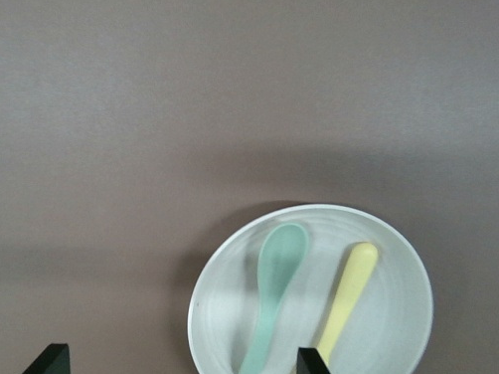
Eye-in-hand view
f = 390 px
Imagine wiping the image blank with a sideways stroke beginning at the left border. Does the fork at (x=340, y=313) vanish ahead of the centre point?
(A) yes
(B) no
(B)
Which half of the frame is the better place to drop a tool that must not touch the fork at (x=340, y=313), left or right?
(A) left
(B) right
(A)
